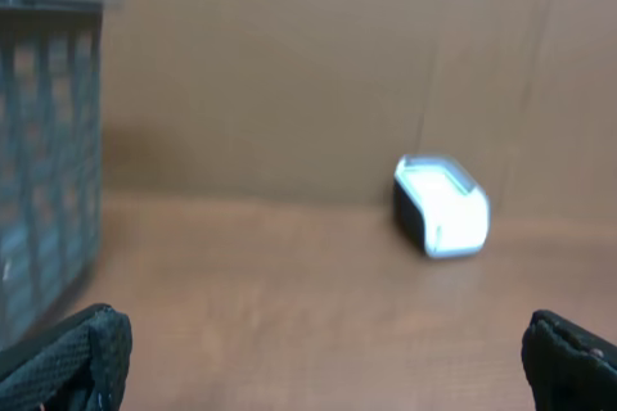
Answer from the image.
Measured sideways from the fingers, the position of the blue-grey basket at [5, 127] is 7.7in to the left.
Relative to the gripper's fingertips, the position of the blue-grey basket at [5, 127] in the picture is higher.
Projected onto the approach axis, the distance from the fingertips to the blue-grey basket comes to 6.7in.
